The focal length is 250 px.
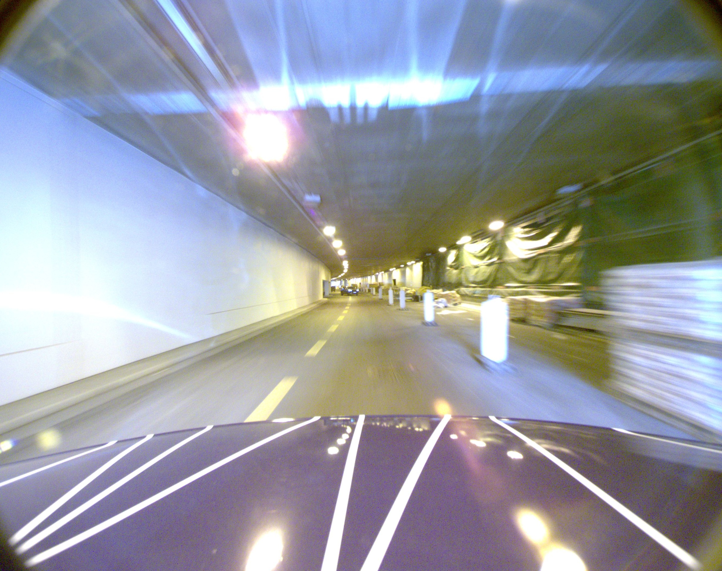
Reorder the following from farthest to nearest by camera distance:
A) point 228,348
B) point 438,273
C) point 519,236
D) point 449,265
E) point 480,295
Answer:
point 438,273 > point 449,265 > point 480,295 > point 519,236 > point 228,348

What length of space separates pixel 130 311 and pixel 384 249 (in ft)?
55.4

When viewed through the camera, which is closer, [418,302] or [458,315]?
[458,315]

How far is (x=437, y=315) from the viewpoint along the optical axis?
12.9 metres

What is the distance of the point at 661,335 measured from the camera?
102 inches

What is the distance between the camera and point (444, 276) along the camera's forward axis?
72.5 feet

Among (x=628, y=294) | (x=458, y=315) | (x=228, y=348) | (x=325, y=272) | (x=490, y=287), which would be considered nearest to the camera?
(x=628, y=294)

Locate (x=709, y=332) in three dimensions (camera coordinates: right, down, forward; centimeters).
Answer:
(309, 39, 225)

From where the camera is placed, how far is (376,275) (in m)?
66.7

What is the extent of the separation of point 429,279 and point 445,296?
34.1 feet

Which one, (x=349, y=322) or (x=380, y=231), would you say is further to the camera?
(x=380, y=231)

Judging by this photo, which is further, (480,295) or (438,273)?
(438,273)

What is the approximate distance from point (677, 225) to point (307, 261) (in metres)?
19.0

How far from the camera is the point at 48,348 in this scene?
3.75 metres

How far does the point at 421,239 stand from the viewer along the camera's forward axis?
52.2 ft

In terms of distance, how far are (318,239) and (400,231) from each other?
494 cm

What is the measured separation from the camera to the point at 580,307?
26.1ft

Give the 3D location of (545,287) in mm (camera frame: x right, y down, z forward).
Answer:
(7314, -48, 10117)

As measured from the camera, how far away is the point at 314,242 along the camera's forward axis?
15814mm

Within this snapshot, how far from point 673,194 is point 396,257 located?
21.4 metres

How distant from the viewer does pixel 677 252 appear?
581 centimetres

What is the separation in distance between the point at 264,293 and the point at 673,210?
13.1 meters

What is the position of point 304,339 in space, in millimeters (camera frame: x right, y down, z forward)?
(-1862, 1635, 8164)
